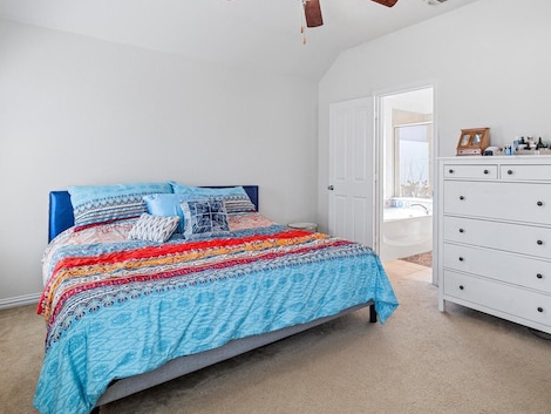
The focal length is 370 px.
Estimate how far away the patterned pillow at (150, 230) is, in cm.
292.0
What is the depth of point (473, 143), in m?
3.334
